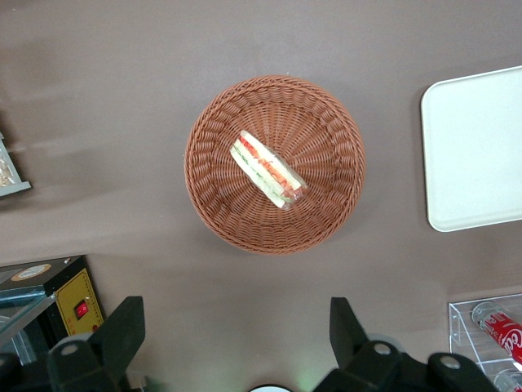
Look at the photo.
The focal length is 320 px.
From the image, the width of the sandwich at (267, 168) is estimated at 53 millimetres.
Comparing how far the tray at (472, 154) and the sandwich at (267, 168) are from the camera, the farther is the tray.
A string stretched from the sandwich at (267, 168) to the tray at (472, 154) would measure 368 millimetres.
